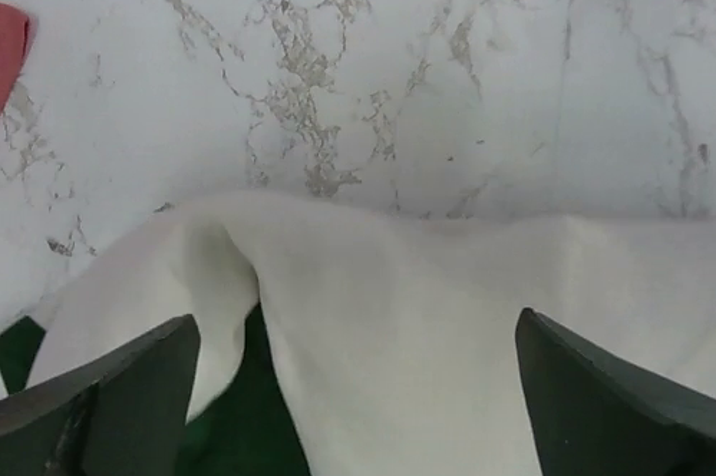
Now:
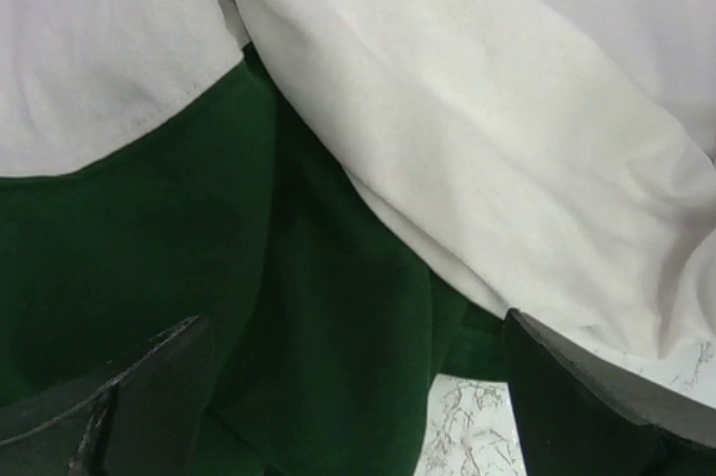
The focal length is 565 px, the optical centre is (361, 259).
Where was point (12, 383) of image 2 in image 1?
hidden
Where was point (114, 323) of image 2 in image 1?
hidden
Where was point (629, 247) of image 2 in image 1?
hidden
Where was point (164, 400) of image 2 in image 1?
on the gripper
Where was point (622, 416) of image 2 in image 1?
on the gripper
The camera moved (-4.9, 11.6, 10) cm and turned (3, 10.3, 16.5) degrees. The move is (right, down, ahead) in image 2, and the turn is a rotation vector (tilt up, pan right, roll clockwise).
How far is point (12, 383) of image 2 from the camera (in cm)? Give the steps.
Same point in image 1: hidden, so can't triangulate
Depth ≈ 16.4 cm
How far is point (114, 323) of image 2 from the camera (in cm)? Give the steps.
Same point in image 1: hidden, so can't triangulate
Depth ≈ 17.6 cm
